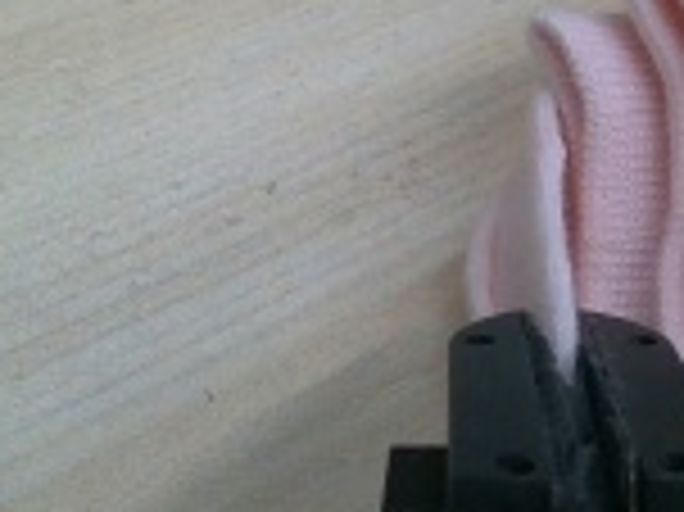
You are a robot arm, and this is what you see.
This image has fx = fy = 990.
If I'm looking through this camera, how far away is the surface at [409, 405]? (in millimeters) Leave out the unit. 120
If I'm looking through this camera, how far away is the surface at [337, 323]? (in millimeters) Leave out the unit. 123
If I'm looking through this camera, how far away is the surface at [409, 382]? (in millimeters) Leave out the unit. 121
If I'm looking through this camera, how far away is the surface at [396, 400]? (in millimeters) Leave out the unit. 120
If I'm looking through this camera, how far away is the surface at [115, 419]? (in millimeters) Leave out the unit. 113
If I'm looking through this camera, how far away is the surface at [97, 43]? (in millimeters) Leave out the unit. 135
